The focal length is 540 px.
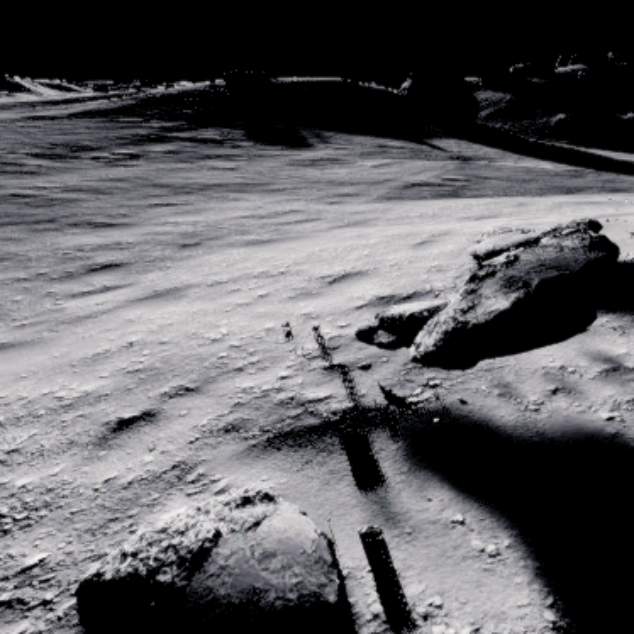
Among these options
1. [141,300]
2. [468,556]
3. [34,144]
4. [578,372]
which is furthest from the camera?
[34,144]

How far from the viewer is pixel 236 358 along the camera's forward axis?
4.16 m

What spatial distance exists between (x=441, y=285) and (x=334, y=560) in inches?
127

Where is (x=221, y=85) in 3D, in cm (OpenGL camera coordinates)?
(-521, 1286, -3049)

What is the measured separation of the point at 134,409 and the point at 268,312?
1.62m

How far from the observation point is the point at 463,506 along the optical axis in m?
2.26

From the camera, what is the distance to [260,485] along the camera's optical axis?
2683 mm

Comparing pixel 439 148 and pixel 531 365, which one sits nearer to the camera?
pixel 531 365

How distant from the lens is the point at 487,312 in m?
2.61

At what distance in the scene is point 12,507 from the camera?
116 inches

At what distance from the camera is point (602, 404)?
271 centimetres

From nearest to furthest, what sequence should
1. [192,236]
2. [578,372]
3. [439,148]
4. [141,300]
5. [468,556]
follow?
1. [468,556]
2. [578,372]
3. [141,300]
4. [192,236]
5. [439,148]

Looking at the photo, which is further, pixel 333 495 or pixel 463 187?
pixel 463 187

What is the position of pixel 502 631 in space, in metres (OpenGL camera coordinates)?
(0.60, -1.01, -1.72)

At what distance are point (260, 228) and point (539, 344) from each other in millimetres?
7918

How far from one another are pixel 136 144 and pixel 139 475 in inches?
769

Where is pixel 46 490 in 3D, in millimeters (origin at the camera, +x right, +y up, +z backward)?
(-1399, -906, -3023)

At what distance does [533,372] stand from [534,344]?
79 cm

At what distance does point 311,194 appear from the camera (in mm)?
13086

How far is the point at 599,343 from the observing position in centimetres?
330

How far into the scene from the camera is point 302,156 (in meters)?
18.8

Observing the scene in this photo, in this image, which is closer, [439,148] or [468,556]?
[468,556]

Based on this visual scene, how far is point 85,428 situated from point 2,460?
456 millimetres
